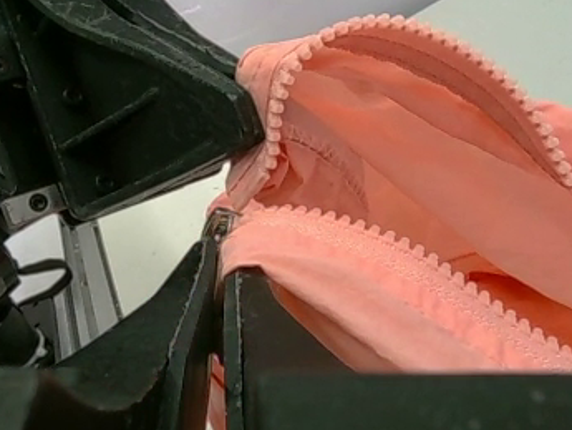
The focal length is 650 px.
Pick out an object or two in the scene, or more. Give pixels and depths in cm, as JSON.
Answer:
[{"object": "jacket", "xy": [516, 244], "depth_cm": 22.3}]

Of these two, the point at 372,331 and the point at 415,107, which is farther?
the point at 415,107

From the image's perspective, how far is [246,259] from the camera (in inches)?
5.10

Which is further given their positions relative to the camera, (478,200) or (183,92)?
(478,200)

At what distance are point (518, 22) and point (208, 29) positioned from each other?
14.50 inches

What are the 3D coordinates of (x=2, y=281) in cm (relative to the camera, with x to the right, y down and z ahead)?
(-21.8, 5.1, 49.0)

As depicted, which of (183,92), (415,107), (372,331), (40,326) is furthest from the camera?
(40,326)

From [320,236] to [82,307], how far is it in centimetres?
51.1

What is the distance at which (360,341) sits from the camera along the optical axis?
12.8 centimetres

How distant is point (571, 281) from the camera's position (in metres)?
0.23

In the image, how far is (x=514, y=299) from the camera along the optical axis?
0.24 metres

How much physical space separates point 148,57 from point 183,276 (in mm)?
78

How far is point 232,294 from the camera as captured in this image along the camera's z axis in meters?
0.11

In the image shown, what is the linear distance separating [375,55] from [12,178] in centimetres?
12.2

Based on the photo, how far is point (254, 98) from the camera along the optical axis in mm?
163

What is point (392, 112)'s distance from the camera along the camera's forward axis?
0.663ft

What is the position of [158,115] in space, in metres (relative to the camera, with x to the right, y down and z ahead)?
(-0.036, -0.028, 0.180)

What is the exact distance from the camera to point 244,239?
0.14 m
